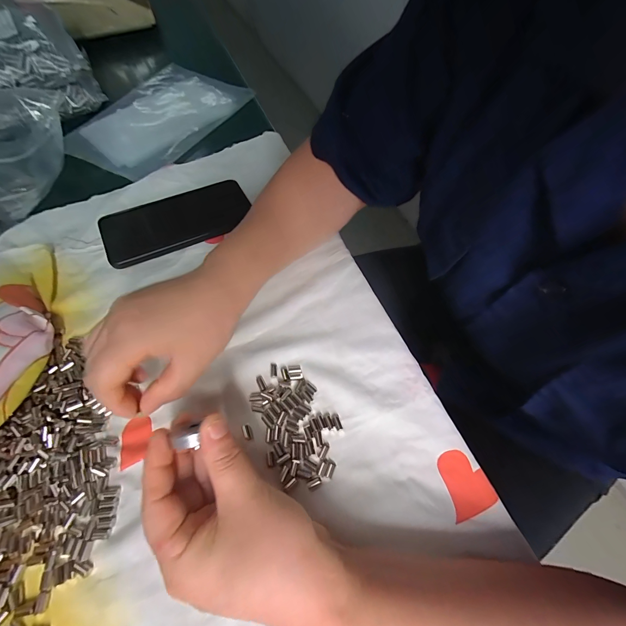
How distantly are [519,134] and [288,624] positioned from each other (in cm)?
28.4

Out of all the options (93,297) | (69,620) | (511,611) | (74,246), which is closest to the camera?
(511,611)

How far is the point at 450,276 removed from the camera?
25.8cm

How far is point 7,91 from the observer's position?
41.7 cm

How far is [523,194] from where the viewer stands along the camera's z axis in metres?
0.18

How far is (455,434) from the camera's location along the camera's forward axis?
23.7cm

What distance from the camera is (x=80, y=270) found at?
328 mm

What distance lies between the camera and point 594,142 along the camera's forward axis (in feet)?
0.48

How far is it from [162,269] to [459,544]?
0.35m

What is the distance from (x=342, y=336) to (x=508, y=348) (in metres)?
0.13

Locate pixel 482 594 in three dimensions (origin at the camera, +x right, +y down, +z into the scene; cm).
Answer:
(8.5, 14.2, 15.2)

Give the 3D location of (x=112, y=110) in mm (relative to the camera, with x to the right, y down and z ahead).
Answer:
(-318, -322, 481)

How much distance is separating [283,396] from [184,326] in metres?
0.10

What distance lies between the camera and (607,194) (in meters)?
0.15

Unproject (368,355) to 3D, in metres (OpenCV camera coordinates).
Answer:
(0.049, 0.038, 0.270)

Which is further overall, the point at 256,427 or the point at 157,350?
the point at 256,427

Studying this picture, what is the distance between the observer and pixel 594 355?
0.17 m

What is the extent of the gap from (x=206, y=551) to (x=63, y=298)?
28.9cm

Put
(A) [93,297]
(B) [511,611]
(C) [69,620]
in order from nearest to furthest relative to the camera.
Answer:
(B) [511,611]
(C) [69,620]
(A) [93,297]

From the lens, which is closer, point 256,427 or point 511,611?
point 511,611

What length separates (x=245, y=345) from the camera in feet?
0.92

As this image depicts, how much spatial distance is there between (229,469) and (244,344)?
0.13 metres

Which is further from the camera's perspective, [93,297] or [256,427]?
[93,297]
